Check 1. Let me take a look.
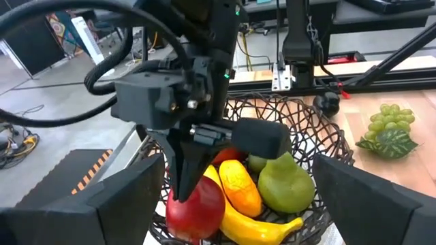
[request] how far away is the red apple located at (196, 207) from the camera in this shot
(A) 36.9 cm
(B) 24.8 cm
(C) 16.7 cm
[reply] (B)
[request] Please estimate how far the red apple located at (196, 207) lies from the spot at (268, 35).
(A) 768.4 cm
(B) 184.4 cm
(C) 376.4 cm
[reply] (C)
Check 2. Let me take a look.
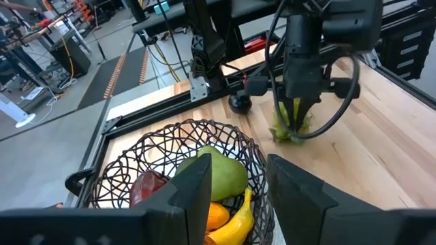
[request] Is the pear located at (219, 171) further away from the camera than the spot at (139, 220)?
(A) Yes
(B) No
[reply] (A)
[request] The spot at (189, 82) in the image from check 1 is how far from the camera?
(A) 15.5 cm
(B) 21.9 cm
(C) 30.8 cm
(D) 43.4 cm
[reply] (A)
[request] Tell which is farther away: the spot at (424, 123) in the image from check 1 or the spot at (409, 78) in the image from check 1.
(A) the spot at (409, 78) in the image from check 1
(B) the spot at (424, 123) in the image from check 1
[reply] (A)
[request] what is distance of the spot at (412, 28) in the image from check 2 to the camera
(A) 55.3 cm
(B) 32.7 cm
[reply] (A)
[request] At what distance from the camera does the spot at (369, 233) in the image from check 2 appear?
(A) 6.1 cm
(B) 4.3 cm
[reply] (B)
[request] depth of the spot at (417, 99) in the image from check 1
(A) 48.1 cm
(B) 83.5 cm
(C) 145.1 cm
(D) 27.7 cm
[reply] (A)
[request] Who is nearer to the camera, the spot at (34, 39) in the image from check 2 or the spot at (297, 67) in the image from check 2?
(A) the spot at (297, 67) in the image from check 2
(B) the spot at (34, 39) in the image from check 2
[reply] (A)
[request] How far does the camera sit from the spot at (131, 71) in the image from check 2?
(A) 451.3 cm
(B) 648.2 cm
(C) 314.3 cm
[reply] (C)
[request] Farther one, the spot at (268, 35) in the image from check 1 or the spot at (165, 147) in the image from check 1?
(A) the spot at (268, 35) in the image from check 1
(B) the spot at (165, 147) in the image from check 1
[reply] (A)
